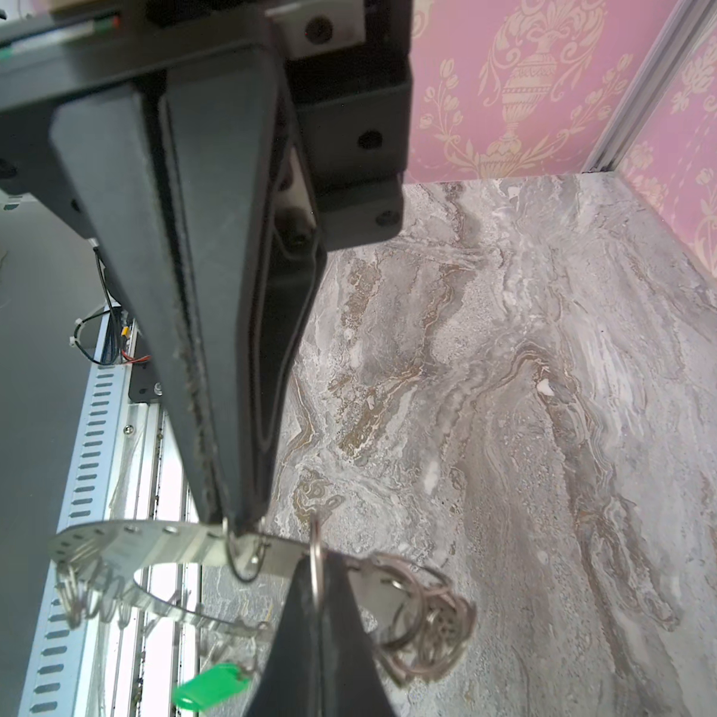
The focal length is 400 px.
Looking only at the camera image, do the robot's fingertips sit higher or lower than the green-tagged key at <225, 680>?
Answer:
In the camera image, the robot's fingertips appear higher than the green-tagged key at <225, 680>.
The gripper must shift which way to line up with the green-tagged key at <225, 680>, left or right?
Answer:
Confirmed: left.
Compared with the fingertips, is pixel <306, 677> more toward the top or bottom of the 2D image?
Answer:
Pixel <306, 677> is nearer the bottom of the 2D image than the fingertips.
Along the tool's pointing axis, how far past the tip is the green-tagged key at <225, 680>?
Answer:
10.9 centimeters.
